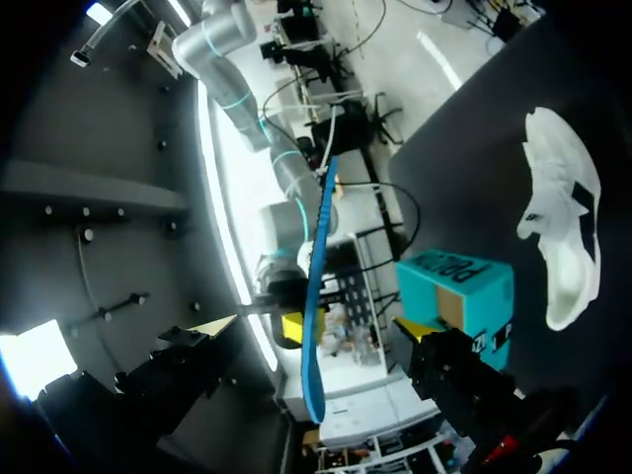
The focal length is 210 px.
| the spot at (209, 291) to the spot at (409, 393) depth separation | 0.75 m |
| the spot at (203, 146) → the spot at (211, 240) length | 1.49 m |
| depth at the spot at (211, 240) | 2.92 m |
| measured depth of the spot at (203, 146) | 2.63 m |
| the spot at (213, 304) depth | 3.00 m |
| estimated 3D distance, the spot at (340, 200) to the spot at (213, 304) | 2.62 m |
